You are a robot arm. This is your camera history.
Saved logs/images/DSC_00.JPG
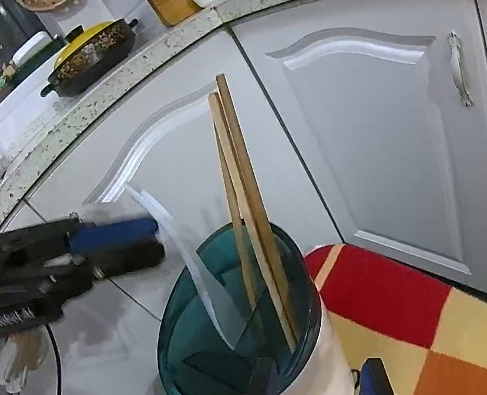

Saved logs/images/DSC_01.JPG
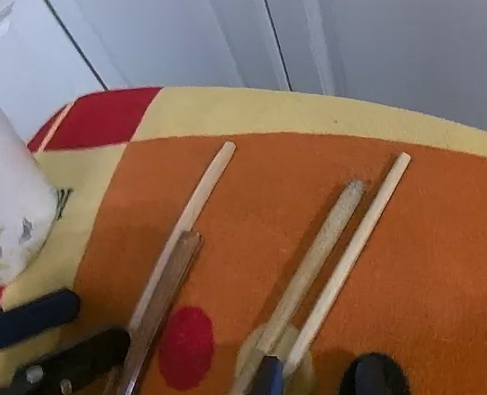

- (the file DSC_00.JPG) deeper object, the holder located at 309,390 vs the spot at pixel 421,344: The spot at pixel 421,344.
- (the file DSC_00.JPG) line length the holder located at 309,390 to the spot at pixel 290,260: 8 cm.
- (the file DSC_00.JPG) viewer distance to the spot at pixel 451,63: 37 cm.
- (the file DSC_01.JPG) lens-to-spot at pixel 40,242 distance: 22 cm.
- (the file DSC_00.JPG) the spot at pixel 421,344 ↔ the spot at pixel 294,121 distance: 56 cm.
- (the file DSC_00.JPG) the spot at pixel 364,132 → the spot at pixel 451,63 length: 25 cm.
